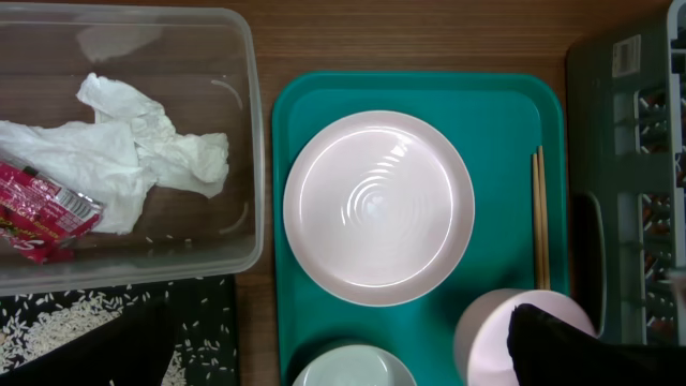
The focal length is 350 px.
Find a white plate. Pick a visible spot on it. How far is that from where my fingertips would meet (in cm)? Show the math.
Where the fingertips would meet: at (340, 317), depth: about 9.5 cm
White plate: at (379, 193), depth: about 34.8 cm
Forward = object depth - fingertip depth = 34.8 - 9.5 = 25.3 cm
Right of the fingertips: about 3.7 cm
Down from the fingertips: about -3.5 cm
Straight-line distance = sqrt(forward^2 + right^2 + down^2) = sqrt(25.3^2 + 3.7^2 + (-3.5)^2) = 25.8 cm
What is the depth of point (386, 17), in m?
0.359
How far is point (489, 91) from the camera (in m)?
0.370
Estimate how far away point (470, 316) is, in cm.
30.8
